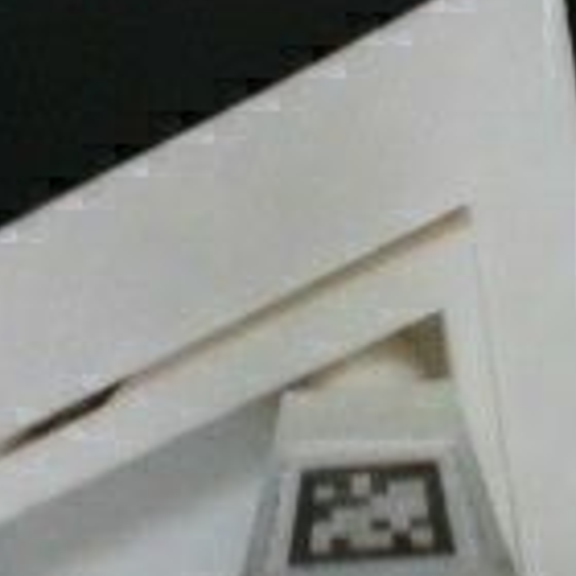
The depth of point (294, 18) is 14.0cm.
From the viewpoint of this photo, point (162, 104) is 14.4cm away.
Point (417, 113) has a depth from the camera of 11.3cm.
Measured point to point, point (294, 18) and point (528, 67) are 5.1cm apart.
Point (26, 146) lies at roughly 14.9cm from the camera.
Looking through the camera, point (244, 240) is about 11.8cm away.
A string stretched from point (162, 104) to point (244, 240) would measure 3.7cm.
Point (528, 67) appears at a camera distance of 11.0cm.
